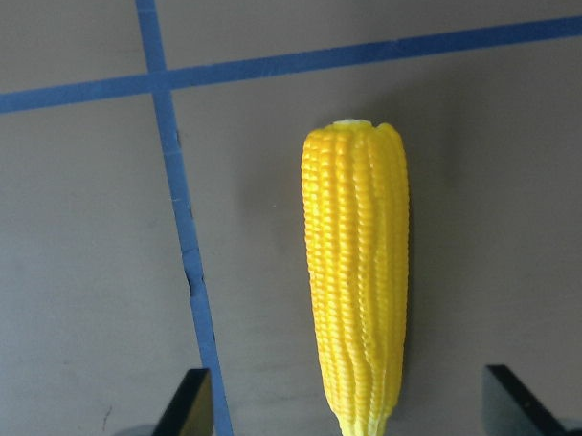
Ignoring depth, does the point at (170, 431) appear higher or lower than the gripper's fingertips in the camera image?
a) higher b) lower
b
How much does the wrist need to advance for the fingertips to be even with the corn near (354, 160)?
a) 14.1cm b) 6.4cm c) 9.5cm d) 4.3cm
d
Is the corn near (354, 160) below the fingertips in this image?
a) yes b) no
b
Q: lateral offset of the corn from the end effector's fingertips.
right by 0.8cm
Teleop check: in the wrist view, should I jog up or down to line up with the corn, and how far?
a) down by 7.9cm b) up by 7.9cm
b
